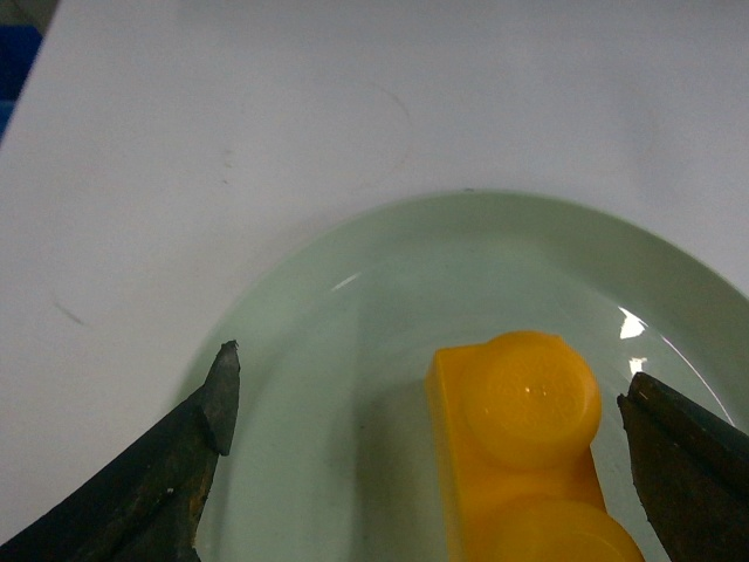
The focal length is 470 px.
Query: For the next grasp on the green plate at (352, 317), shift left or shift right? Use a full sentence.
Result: The green plate at (352, 317) is positioned to the gripper's left.
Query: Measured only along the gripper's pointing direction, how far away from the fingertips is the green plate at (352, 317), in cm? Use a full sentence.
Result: Along the tool axis, the green plate at (352, 317) sits beyond the tool tip by 5.0cm.
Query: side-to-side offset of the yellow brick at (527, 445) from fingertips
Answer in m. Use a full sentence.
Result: For the fingers to line up with the yellow brick at (527, 445), the hand should shift 0.017m right.
